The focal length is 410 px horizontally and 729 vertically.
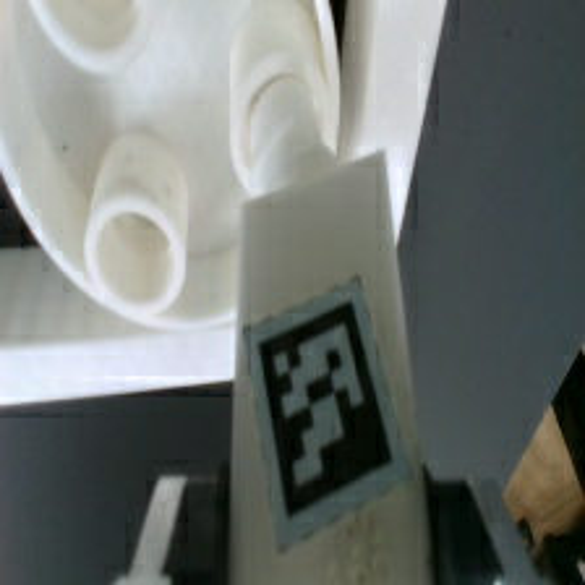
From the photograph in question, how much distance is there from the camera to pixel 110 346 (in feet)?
0.53

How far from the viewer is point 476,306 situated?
0.23 metres

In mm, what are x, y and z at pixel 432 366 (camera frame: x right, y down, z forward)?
(81, 27, 247)

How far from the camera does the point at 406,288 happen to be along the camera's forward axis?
0.699 ft

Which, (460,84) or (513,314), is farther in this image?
(513,314)

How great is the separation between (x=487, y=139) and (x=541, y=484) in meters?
2.16

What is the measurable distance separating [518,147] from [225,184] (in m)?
0.13

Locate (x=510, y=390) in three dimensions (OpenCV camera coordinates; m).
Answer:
(0.140, 0.038, 0.271)

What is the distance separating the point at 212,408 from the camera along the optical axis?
0.774 feet

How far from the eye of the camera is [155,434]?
23.9 centimetres

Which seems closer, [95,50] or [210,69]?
[95,50]

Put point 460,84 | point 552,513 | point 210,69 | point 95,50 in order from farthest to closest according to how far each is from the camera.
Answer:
1. point 552,513
2. point 460,84
3. point 210,69
4. point 95,50

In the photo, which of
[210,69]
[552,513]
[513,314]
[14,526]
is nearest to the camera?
[210,69]

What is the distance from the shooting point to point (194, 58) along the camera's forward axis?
0.443 ft

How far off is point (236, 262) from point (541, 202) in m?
0.15

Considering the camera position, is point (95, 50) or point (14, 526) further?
point (14, 526)

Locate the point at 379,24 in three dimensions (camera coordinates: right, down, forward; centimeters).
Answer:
(2.4, -4.3, 11.9)

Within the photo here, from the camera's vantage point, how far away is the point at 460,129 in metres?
0.17

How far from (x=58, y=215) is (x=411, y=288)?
15.9 centimetres

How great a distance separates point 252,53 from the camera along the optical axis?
124 mm

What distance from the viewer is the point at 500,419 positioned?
28.6cm

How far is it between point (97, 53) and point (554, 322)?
0.822 feet

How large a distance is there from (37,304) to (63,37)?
0.08 metres
